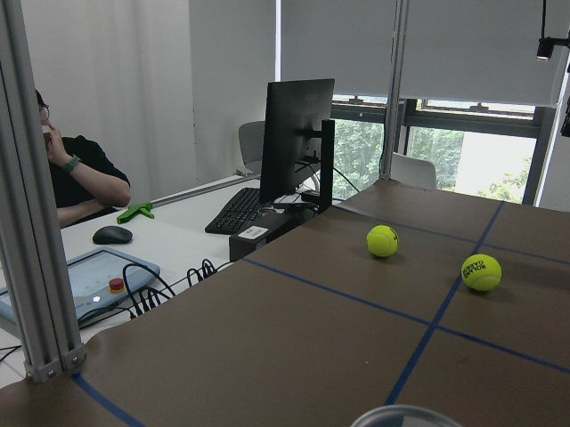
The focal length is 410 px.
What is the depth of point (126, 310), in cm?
78.3
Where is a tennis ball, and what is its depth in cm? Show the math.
Location: (482, 271)
Endpoints: (481, 254), (481, 290)
Span in pixels = 290 − 254 = 36 px
Physical span ≈ 6.5 cm
Depth = focal length × physical span / span in pixels = 410 × 6.5 / 36 = 74.0 cm
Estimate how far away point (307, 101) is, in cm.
124.9
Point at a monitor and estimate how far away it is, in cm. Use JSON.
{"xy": [297, 144], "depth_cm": 123.8}
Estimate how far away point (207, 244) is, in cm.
118.3
